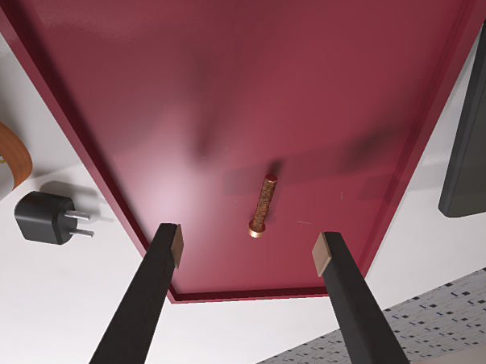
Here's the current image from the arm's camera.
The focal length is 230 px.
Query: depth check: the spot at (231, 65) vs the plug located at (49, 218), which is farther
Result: The plug located at (49, 218)
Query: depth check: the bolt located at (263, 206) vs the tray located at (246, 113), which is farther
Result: The bolt
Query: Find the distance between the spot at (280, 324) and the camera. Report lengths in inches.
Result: 11.7 in
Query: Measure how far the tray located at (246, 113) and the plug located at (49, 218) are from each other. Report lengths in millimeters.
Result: 135 mm
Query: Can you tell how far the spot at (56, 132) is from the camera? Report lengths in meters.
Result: 0.124 m
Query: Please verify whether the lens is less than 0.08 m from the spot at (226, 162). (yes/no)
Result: No
